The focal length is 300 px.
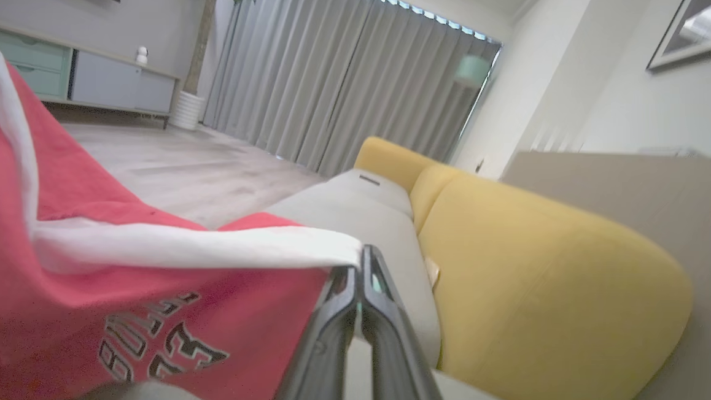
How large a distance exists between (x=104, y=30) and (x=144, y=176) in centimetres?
152.5

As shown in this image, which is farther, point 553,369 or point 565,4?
point 565,4

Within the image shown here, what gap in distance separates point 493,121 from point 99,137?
2.800m

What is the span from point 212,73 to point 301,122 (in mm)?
1189

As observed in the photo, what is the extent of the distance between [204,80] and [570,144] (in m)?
3.676

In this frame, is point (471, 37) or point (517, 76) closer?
point (517, 76)

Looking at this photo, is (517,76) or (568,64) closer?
(568,64)

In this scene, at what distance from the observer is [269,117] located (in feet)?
12.621

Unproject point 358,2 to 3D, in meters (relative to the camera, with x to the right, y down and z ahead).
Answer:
(0.036, -2.171, 3.543)

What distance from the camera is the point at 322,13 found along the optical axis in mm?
3599

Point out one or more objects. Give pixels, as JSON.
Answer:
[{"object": "cloth", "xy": [153, 347]}]

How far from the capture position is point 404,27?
11.580ft

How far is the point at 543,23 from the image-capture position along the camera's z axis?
2.241m

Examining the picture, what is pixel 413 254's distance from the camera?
3.302ft

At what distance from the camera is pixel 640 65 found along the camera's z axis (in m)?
1.386

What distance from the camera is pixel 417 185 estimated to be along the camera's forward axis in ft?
7.925

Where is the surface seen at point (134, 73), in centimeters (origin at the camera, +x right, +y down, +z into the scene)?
(-167.4, -95.7, 234.5)

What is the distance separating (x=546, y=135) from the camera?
63.75 inches
